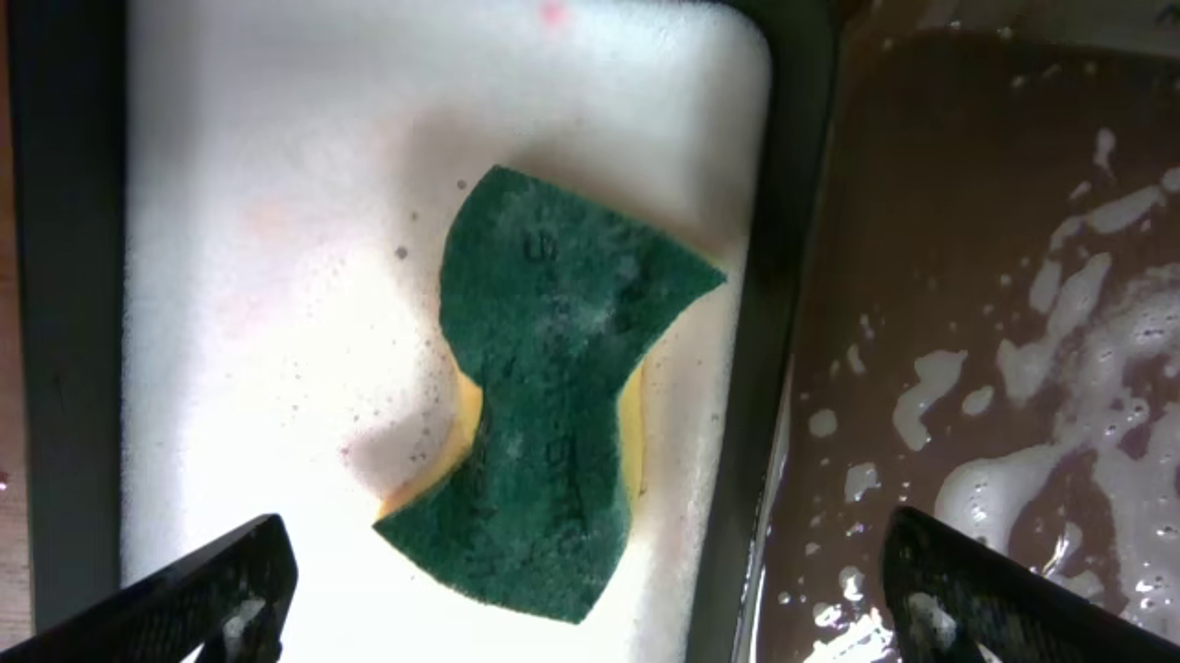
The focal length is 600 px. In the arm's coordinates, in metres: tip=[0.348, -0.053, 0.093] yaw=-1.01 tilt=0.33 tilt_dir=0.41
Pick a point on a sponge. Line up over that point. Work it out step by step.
Sponge: at (544, 424)
Where the gripper would land: (572, 419)
Gap right in the image ≈ -0.007 m
Gap up in the image ≈ -0.002 m
Image right, in the arm's axes = (cos(yaw), sin(yaw)) = (cos(-1.01), sin(-1.01)) = (0.532, -0.847)
Image up, in the arm's axes = (-sin(yaw), cos(yaw)) = (0.847, 0.532)
Move = gap right · image right + gap up · image up = -0.007 · (0.532, -0.847) + (-0.002) · (0.847, 0.532) = (-0.005, 0.005) m
Goal = tip + move = (0.348, -0.053) + (-0.005, 0.005) = (0.343, -0.048) m
Distance to move = √((-0.005)² + 0.005²) = 0.007 m
Lined up before the move (within 0.02 m)? 0.007 < 0.02, so yes
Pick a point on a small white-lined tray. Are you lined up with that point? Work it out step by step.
Small white-lined tray: at (259, 220)
Where the gripper would land: (572, 419)
Gap right in the image ≈ -0.092 m
Gap up in the image ≈ 0.055 m
Image right, in the arm's axes = (cos(yaw), sin(yaw)) = (cos(-1.01), sin(-1.01)) = (0.532, -0.847)
Image up, in the arm's axes = (-sin(yaw), cos(yaw)) = (0.847, 0.532)
Move = gap right · image right + gap up · image up = -0.092 · (0.532, -0.847) + 0.055 · (0.847, 0.532) = (-0.002, 0.107) m
Goal = tip + move = (0.348, -0.053) + (-0.002, 0.107) = (0.346, 0.054) m
Distance to move = √((-0.002)² + 0.107²) = 0.107 m
Lined up (within 0.02 m)? 0.107 ≥ 0.02, so no
